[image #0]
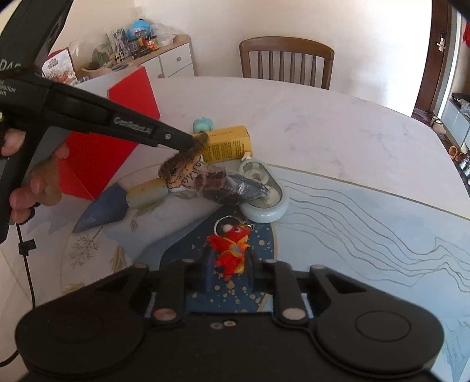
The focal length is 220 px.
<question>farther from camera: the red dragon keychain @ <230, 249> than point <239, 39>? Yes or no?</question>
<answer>no</answer>
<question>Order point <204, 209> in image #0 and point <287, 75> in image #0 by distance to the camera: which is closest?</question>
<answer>point <204, 209> in image #0</answer>
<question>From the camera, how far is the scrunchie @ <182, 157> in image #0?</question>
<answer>approx. 228 millimeters</answer>
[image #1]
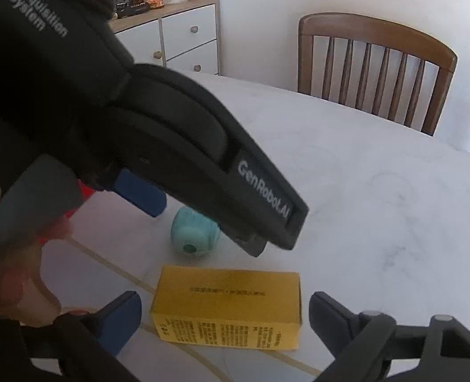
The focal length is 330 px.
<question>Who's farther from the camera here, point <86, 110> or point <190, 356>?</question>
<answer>point <190, 356></answer>
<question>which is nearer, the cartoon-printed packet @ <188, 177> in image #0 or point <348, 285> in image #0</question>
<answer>point <348, 285> in image #0</answer>
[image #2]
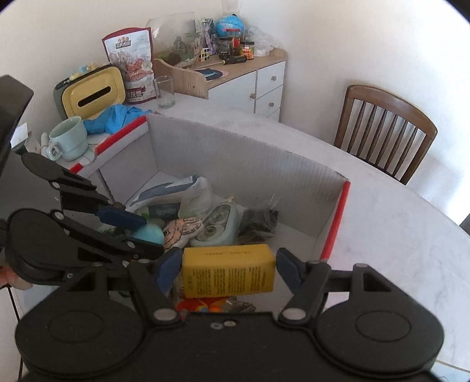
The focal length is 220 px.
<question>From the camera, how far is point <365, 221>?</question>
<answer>approx. 287 millimeters</answer>
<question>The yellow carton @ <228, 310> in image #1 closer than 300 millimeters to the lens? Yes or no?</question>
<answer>yes</answer>
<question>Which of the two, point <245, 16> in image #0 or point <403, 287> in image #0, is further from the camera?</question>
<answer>point <245, 16> in image #0</answer>
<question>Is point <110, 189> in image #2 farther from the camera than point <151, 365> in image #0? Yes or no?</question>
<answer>yes</answer>
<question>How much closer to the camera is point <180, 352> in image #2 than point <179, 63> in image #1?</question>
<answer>908 millimeters</answer>
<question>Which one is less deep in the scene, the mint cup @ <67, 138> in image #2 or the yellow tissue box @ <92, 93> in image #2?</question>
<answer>the mint cup</answer>
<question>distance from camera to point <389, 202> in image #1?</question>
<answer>approx. 245 millimeters</answer>
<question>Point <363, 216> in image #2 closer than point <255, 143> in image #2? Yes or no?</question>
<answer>no</answer>
